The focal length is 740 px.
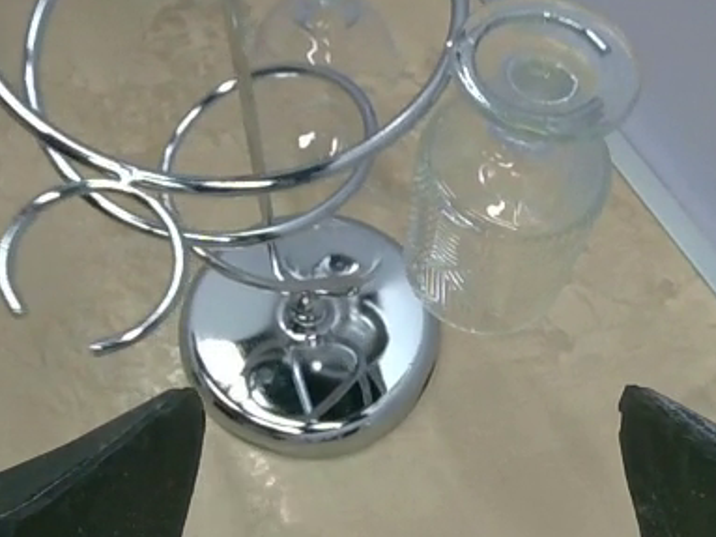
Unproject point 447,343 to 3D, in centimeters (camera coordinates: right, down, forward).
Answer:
(5.3, 4.4, 42.7)

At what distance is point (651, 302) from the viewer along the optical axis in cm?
43.9

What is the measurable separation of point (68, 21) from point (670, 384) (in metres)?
0.486

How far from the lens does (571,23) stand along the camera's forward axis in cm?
22.0

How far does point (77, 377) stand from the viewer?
420mm

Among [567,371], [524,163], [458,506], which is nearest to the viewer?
[524,163]

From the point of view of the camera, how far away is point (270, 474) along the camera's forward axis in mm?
389

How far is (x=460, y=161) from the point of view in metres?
0.232

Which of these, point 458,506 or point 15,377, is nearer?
point 458,506

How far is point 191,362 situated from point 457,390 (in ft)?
0.486

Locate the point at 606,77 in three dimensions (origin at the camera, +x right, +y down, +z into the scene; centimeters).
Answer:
(7.2, -5.5, 21.1)

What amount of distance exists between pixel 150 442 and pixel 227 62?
45.3 centimetres

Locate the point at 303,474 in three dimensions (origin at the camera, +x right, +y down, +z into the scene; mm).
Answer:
(-29, 110, 389)

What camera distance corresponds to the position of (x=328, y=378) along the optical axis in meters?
0.395

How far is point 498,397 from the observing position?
409 mm

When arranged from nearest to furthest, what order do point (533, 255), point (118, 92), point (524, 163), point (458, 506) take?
point (524, 163)
point (533, 255)
point (458, 506)
point (118, 92)

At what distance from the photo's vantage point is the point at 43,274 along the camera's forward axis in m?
0.454

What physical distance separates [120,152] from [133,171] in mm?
325

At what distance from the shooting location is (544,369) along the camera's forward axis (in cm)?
41.8

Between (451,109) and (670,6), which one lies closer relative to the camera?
(451,109)

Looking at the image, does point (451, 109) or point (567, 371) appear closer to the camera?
point (451, 109)

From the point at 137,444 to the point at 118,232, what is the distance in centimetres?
36.8

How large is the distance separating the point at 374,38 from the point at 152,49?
16.0 centimetres
